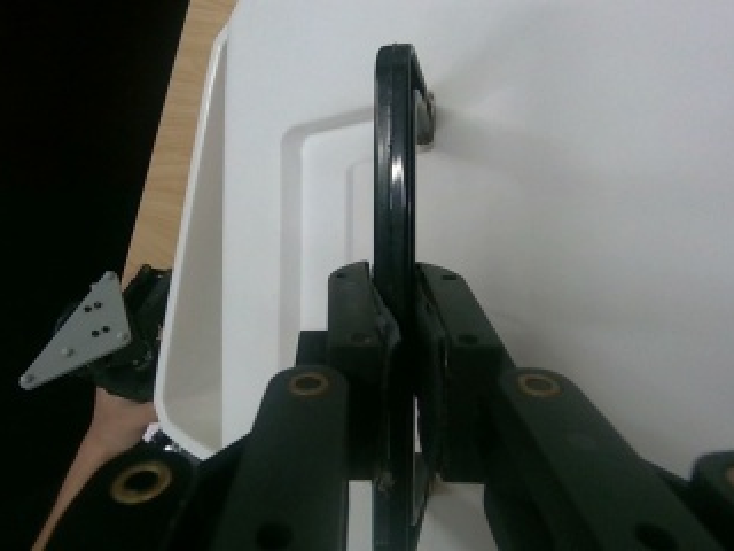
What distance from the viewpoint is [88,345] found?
329 mm

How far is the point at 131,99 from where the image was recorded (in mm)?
1083

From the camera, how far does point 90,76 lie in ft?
3.324

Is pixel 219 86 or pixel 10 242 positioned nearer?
pixel 219 86

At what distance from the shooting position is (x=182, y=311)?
0.291 metres

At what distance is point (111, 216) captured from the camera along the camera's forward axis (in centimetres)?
112.8

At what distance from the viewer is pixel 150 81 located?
109.5 cm

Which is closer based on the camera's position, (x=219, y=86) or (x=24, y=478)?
(x=219, y=86)

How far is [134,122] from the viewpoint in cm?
110.0

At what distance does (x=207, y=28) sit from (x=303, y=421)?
0.545m

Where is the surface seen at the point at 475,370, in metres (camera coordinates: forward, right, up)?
(0.075, 0.016, -0.014)

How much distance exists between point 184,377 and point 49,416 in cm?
113.3

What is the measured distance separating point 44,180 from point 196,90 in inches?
27.67

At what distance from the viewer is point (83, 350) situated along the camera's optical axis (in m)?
0.326

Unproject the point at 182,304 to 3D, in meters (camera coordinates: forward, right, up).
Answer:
(0.290, -0.109, -0.017)

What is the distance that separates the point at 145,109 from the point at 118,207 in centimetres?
23.4

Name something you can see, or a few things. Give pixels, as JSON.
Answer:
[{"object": "handle", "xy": [393, 173]}, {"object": "lid", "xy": [608, 230]}]
